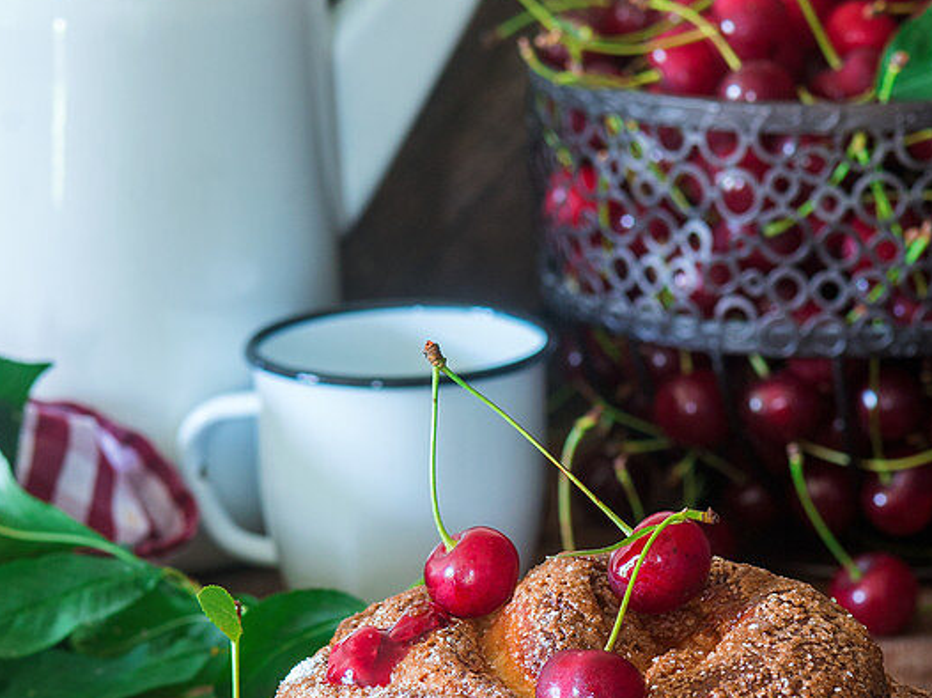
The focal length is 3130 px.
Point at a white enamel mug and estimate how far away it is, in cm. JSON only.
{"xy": [381, 443], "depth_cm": 83.7}
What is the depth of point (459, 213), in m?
1.069
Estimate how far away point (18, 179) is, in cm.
88.7
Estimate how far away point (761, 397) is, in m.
0.878
